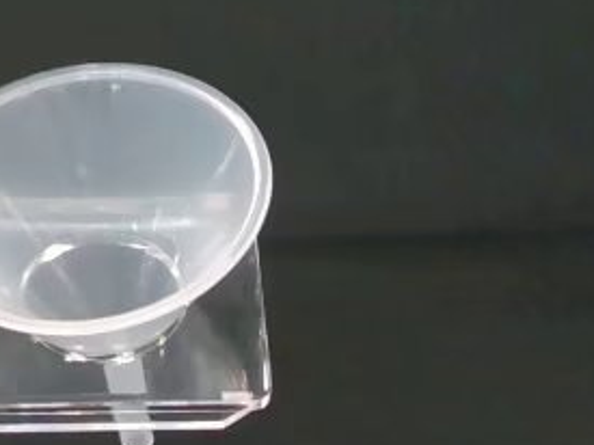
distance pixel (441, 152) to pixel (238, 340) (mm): 365
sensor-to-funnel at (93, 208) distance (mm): 352
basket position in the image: not in view
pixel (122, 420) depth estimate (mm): 323
